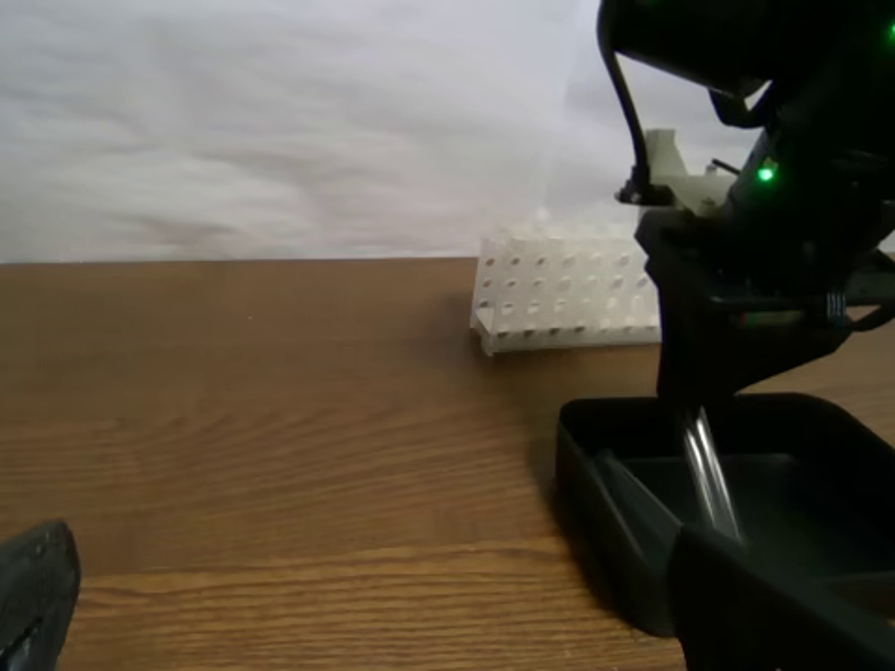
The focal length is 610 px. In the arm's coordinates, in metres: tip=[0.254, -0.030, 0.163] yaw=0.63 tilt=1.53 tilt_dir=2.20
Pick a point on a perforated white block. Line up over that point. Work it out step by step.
Perforated white block: at (564, 295)
Where the gripper would land: below the image
Offset right in the image: about 0.147 m
Offset up in the image: about 0.370 m
Image right, in the arm's axes = (cos(yaw), sin(yaw)) = (cos(0.63), sin(0.63)) = (0.808, 0.589)
Image up, in the arm's axes = (-sin(yaw), cos(yaw)) = (-0.589, 0.808)
Move = offset right * image right + offset up * image up = 0.147 * (0.808, 0.589) + 0.370 * (-0.589, 0.808) = (-0.099, 0.386) m
New position = tip + move = (0.254, -0.030) + (-0.099, 0.386) = (0.155, 0.356) m
Length of the move = sqrt((-0.099)^2 + 0.386^2) = 0.398 m
Lined up before moving (within 0.02 m)? 0.398 >= 0.02, so no
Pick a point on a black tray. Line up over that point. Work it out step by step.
Black tray: at (847, 513)
Where the gripper would land: below the image
Offset right in the image: about 0.280 m
Offset up in the image: about 0.196 m
Image right, in the arm's axes = (cos(yaw), sin(yaw)) = (cos(0.63), sin(0.63)) = (0.808, 0.589)
Image up, in the arm's axes = (-sin(yaw), cos(yaw)) = (-0.589, 0.808)
Move = offset right * image right + offset up * image up = 0.280 * (0.808, 0.589) + 0.196 * (-0.589, 0.808) = (0.111, 0.323) m
New position = tip + move = (0.254, -0.030) + (0.111, 0.323) = (0.365, 0.293) m
Length of the move = sqrt(0.111^2 + 0.323^2) = 0.342 m
Lined up before moving (within 0.02 m)? 0.342 >= 0.02, so no
